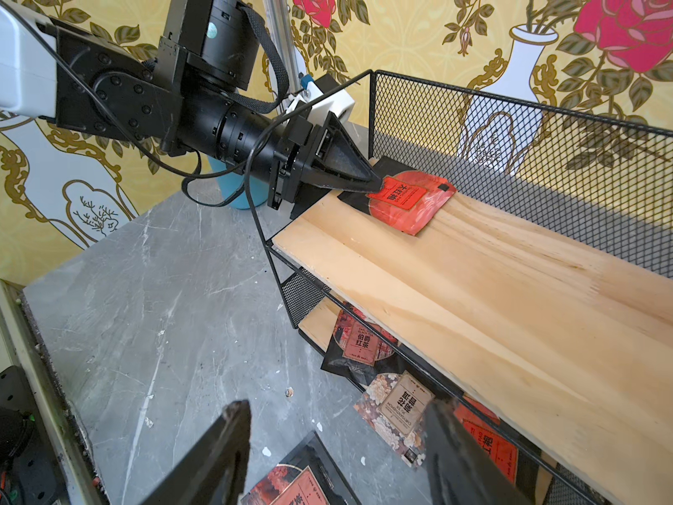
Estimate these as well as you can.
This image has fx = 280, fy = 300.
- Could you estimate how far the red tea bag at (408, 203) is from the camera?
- Around 263 millimeters.
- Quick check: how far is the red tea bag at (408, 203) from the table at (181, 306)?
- They're about 360 millimeters apart.
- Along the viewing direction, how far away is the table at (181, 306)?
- It's 422 millimeters away.
